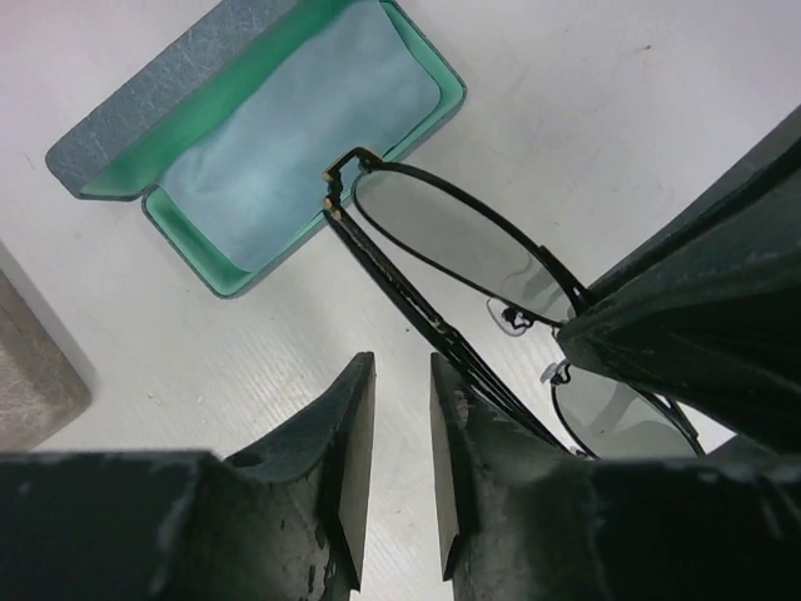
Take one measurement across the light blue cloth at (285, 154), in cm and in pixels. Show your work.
Actual span ~ 13.6 cm
Edge pixels: (201, 231), (404, 47)
Span in pixels = sqrt((404 - 201)**2 + (231 - 47)**2) = 274 px
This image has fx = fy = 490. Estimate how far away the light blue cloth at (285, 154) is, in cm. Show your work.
Distance = focal length * actual span / span in pixels = 490 * 13.6 / 274 = 24.3 cm
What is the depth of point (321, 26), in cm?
21.9
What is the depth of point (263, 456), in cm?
7.4
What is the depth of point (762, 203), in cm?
6.1
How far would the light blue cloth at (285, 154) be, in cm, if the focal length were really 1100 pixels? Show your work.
Distance = focal length * actual span / span in pixels = 1100 * 13.6 / 274 = 54.6 cm
